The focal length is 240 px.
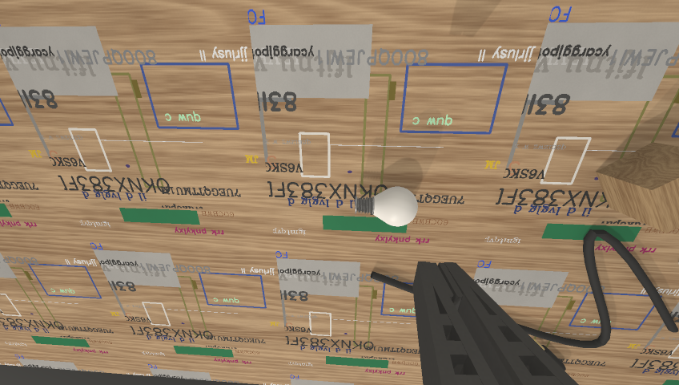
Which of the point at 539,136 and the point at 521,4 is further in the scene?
the point at 539,136

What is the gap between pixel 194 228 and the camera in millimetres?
219

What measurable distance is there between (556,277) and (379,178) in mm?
188

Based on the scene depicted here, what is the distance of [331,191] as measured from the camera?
0.642ft

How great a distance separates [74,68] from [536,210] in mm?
365

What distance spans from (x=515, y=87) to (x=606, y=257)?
0.572ft

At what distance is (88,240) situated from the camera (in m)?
0.232

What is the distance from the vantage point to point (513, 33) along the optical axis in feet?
0.482

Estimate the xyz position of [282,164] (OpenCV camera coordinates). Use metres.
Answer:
(-0.046, -0.022, 0.190)

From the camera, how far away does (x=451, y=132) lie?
6.78 inches

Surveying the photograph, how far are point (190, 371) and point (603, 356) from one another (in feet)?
1.562

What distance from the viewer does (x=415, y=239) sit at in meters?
0.209

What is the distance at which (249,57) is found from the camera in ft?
0.529

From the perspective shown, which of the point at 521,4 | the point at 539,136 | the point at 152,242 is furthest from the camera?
the point at 152,242

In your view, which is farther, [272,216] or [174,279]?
[174,279]

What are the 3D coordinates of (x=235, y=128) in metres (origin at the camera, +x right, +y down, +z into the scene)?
(-0.079, -0.049, 0.181)

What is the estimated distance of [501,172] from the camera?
0.181m
